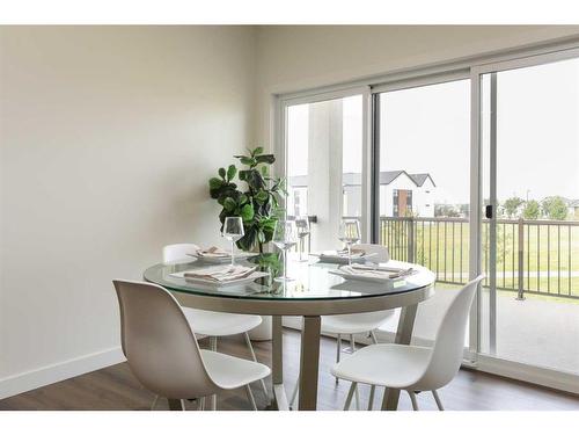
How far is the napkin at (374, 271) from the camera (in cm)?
207.6
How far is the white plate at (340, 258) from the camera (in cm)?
250.6
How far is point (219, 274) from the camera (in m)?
2.004
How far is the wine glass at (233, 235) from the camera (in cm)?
222.5
